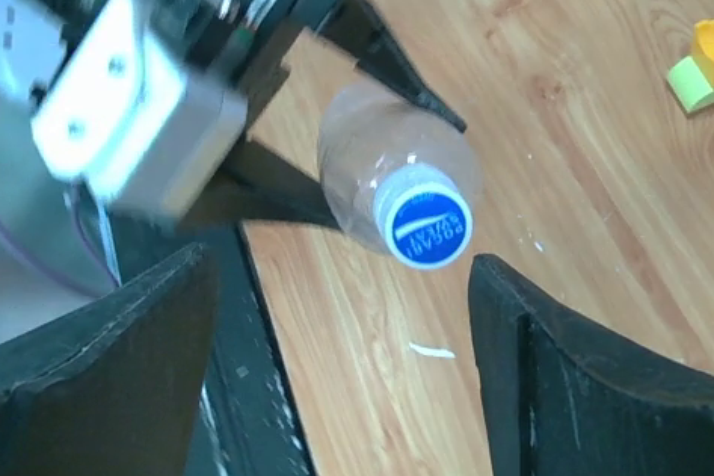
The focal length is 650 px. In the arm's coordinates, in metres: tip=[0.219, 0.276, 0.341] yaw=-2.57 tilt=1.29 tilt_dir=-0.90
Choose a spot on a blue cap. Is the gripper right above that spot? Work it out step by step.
Blue cap: at (424, 221)
Spot straight below the gripper: (522, 390)
Error right in the picture ≈ 0.005 m (measured parallel to the ground, though from here the point appears left of the landing spot)
Error up in the picture ≈ 0.030 m
Picture right, in the arm's axes = (cos(yaw), sin(yaw)) = (cos(-2.57), sin(-2.57)) = (-0.841, -0.541)
Picture up, in the arm's axes = (-sin(yaw), cos(yaw)) = (0.541, -0.841)
Move = error right × picture right + error up × picture up = 0.005 × (-0.841, -0.541) + 0.030 × (0.541, -0.841) = (0.012, -0.028) m
Target = tip + move = (0.219, 0.276) + (0.012, -0.028) = (0.231, 0.248) m
Distance to move = √(0.012² + (-0.028)²) = 0.030 m
Lined up (within 0.02 m)? 0.030 ≥ 0.02, so no
